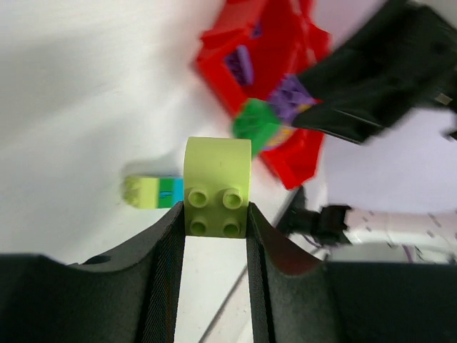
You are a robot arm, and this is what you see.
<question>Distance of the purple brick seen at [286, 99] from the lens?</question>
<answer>22.7 cm.</answer>
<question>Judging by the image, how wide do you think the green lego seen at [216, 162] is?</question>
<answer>3.1 cm.</answer>
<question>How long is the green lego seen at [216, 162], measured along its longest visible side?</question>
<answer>4.9 cm.</answer>
